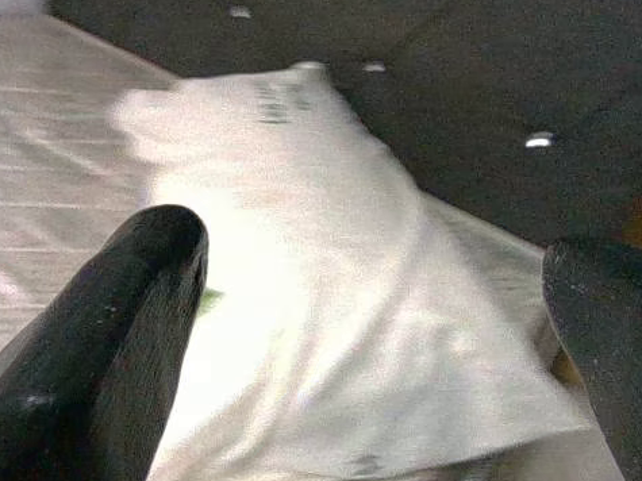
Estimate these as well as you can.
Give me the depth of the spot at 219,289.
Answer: 0.455 meters
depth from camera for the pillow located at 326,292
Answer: 0.449 meters
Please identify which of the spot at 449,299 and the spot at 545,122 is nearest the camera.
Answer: the spot at 449,299
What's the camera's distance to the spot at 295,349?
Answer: 0.426 meters
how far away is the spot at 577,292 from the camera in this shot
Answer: 0.090 meters
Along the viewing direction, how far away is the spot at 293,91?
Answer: 0.690 meters
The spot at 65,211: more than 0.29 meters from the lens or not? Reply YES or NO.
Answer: YES
